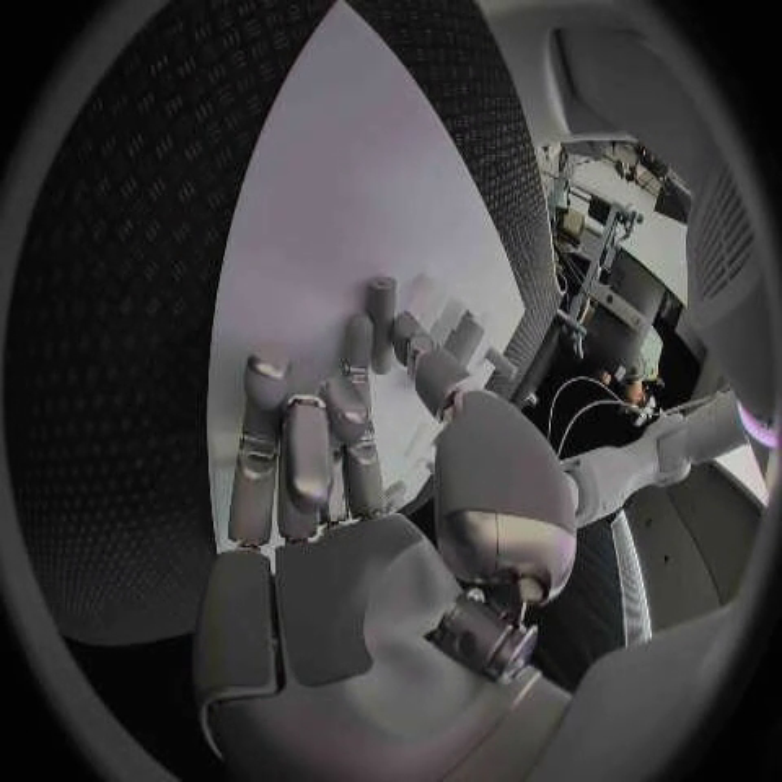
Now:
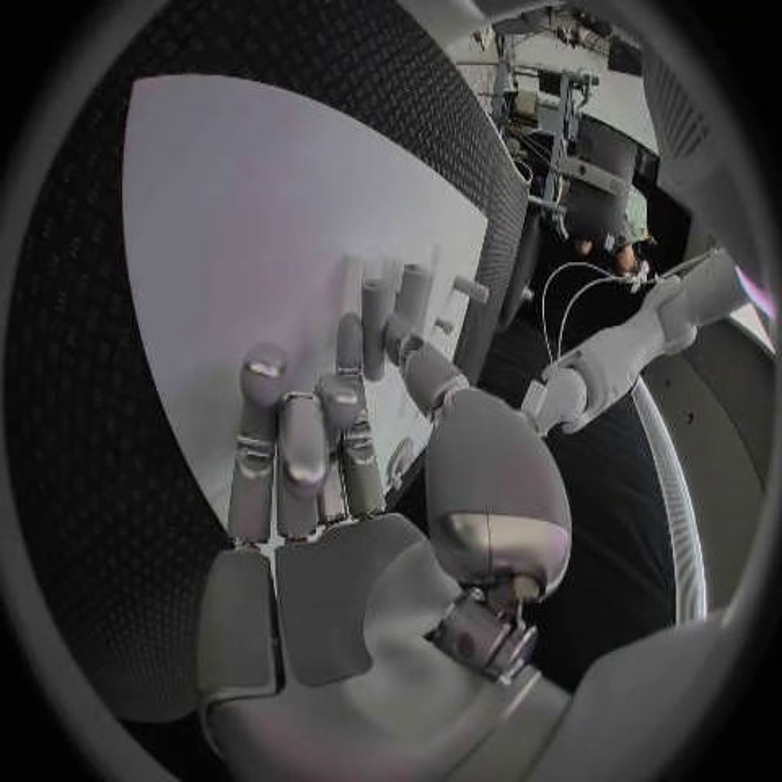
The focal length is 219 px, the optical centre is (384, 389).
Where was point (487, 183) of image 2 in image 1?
[532, 274]
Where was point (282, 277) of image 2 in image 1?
[369, 248]
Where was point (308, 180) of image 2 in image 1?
[416, 183]
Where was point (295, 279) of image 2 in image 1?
[377, 258]
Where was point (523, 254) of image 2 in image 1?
[539, 359]
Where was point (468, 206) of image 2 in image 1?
[512, 287]
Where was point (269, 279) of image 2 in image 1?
[358, 241]
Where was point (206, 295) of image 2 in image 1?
[304, 212]
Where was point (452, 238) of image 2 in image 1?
[495, 307]
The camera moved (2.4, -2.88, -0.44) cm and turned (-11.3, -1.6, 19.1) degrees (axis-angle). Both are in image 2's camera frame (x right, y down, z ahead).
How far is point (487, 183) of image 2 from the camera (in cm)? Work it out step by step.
In image 1: (532, 274)
Lens distortion: too large to triangulate
Estimated depth ≈ 23.9 cm
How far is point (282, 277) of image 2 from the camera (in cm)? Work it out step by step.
In image 1: (369, 248)
Lens distortion: too large to triangulate
Estimated depth ≈ 10.0 cm
